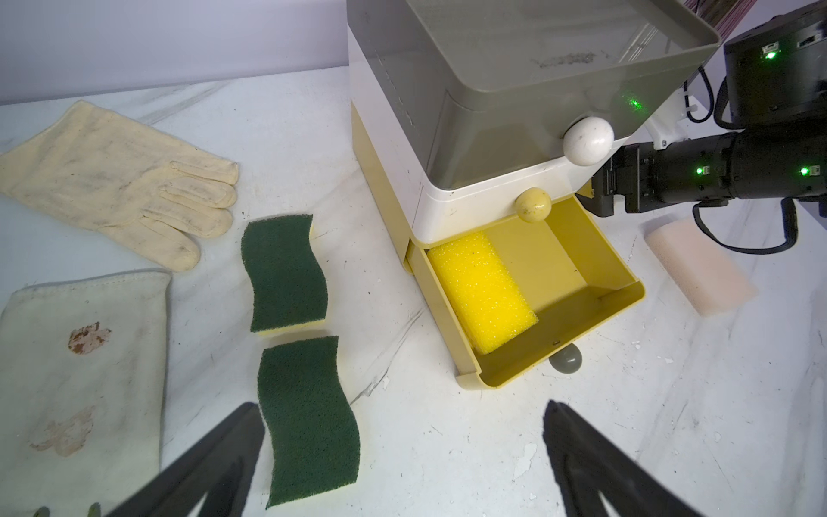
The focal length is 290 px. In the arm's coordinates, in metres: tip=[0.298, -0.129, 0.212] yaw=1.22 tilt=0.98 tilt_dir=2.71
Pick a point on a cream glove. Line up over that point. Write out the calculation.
Cream glove: pixel (116, 178)
Where the gripper would land: (382, 423)
Offset right in the image ≈ -0.305 m
Offset up in the image ≈ 0.224 m
Image right, in the arm's axes = (cos(yaw), sin(yaw)) = (cos(1.22), sin(1.22)) = (0.344, 0.939)
Image up, in the arm's axes = (-sin(yaw), cos(yaw)) = (-0.939, 0.344)
Move = offset right × image right + offset up × image up = -0.305 × (0.344, 0.939) + 0.224 × (-0.939, 0.344) = (-0.315, -0.209) m
Goal = tip + move = (0.298, -0.129) + (-0.315, -0.209) = (-0.017, -0.338) m
Length of the move = √((-0.315)² + (-0.209)²) = 0.378 m
Lined up already (within 0.02 m)? 0.378 ≥ 0.02, so no
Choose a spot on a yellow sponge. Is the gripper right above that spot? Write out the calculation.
Yellow sponge: pixel (495, 315)
Where the gripper would land: (382, 423)
Offset right in the image ≈ 0.111 m
Offset up in the image ≈ 0.090 m
Image right, in the arm's axes = (cos(yaw), sin(yaw)) = (cos(1.22), sin(1.22)) = (0.344, 0.939)
Image up, in the arm's axes = (-sin(yaw), cos(yaw)) = (-0.939, 0.344)
Move = offset right × image right + offset up × image up = 0.111 × (0.344, 0.939) + 0.090 × (-0.939, 0.344) = (-0.046, 0.135) m
Goal = tip + move = (0.298, -0.129) + (-0.046, 0.135) = (0.252, 0.006) m
Length of the move = √((-0.046)² + 0.135²) = 0.143 m
Lined up (within 0.02 m)? 0.143 ≥ 0.02, so no
